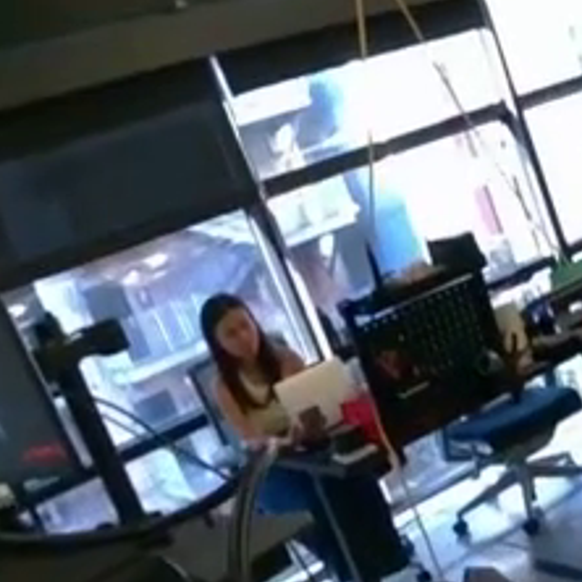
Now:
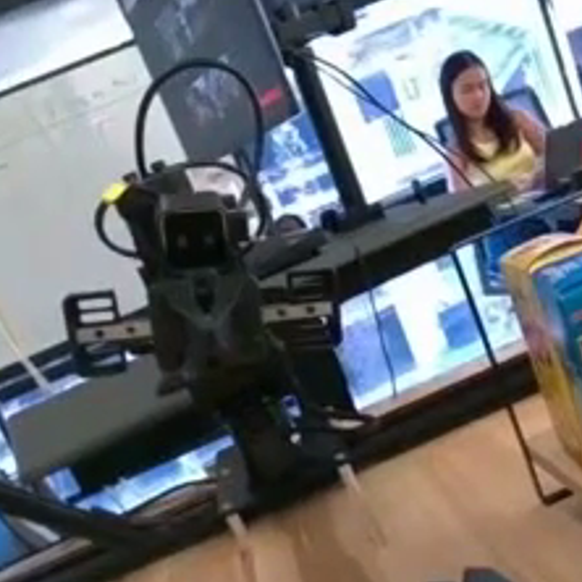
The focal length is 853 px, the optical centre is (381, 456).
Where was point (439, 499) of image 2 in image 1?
out of view
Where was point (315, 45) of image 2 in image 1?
[85, 367]
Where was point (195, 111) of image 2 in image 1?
out of view
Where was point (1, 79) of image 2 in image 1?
out of view
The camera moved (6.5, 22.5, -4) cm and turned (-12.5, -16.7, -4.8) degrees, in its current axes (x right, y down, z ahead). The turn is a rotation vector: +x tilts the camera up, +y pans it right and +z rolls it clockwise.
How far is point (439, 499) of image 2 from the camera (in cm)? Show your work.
In image 1: out of view, so can't triangulate
Depth ≈ 64.6 cm
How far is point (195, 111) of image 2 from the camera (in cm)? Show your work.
In image 1: out of view, so can't triangulate
Depth ≈ 143.9 cm
